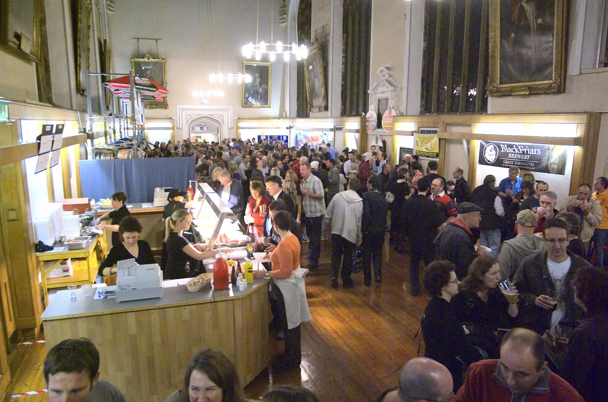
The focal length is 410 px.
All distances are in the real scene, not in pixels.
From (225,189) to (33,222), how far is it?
8.22ft

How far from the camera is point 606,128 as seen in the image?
620 cm

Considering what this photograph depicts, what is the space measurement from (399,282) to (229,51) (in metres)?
18.3

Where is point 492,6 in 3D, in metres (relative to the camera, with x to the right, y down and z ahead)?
(3.54, -3.65, 7.78)

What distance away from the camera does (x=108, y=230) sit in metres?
7.28

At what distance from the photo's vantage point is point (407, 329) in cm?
486

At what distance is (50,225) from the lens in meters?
5.25

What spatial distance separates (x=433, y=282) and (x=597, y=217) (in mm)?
3655

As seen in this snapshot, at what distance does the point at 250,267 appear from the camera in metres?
3.86

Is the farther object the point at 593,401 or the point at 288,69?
the point at 288,69

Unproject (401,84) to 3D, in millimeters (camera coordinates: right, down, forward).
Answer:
(2732, -3241, 11586)

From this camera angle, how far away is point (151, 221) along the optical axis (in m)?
7.88

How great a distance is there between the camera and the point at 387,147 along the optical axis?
1245 cm

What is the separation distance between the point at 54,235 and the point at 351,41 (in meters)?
12.8

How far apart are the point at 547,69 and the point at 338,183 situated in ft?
13.9

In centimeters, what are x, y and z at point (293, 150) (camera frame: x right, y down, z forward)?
(-32, -161, 1326)

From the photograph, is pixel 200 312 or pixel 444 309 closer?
pixel 444 309

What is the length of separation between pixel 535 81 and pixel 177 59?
697 inches

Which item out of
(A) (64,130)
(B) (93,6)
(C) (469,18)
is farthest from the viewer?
(B) (93,6)

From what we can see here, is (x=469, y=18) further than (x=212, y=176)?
Yes

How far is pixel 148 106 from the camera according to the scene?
68.3 ft

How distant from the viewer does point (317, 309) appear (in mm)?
5395

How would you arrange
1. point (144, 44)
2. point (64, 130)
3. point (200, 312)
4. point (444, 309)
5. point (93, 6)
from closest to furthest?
1. point (444, 309)
2. point (200, 312)
3. point (64, 130)
4. point (93, 6)
5. point (144, 44)
